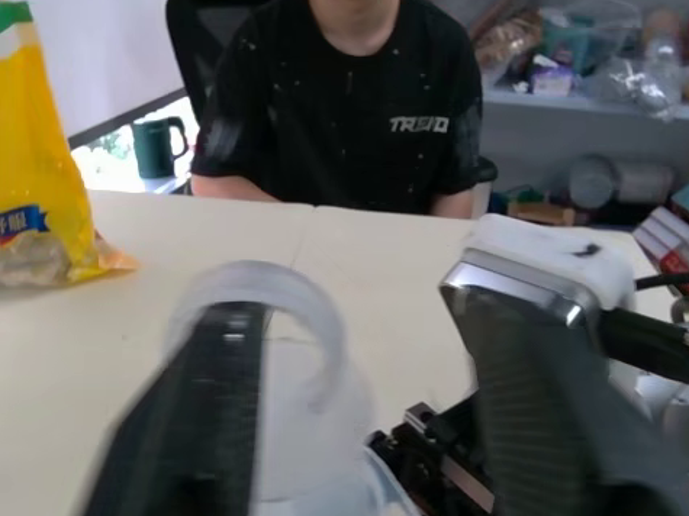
Of the two, pixel (110, 290) and pixel (636, 42), which is closest to the camera? pixel (110, 290)
depth check: pixel (167, 19) vs pixel (19, 32), which is farther I'd go with pixel (167, 19).
How far away from the viewer does pixel (520, 67) sit? The camera is 147.6 centimeters from pixel (520, 67).
Estimate the camera's range to pixel (38, 65). Around 43.1 centimeters.
How far away from the viewer does pixel (386, 12) sit? That's 85.9 centimeters.
Could you tell me how far apart pixel (520, 67) and pixel (167, 19) really are? Just about 88.8 centimeters.
